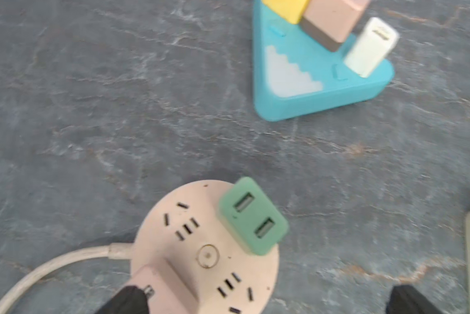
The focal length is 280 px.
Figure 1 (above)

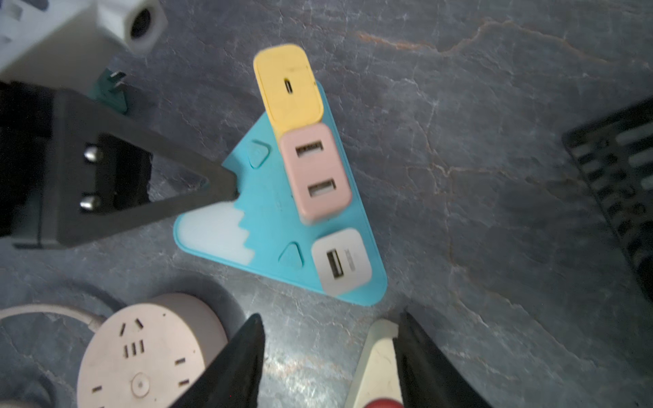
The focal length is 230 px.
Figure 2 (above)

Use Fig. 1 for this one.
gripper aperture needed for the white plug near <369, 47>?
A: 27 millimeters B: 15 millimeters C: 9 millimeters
A

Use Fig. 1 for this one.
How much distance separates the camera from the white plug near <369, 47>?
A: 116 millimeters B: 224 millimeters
B

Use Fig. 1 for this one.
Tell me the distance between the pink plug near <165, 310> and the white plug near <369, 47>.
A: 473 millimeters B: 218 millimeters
B

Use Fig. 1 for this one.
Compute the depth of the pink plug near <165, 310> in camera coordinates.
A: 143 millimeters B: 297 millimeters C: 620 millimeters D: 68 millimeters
A

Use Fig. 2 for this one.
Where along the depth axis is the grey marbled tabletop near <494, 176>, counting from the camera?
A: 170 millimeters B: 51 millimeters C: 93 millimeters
A

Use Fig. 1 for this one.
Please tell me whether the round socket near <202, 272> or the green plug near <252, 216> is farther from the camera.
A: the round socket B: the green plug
A

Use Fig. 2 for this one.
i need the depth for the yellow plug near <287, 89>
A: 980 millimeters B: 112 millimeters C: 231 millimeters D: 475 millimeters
B

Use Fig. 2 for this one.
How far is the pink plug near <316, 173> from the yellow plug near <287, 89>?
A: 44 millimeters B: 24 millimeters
A

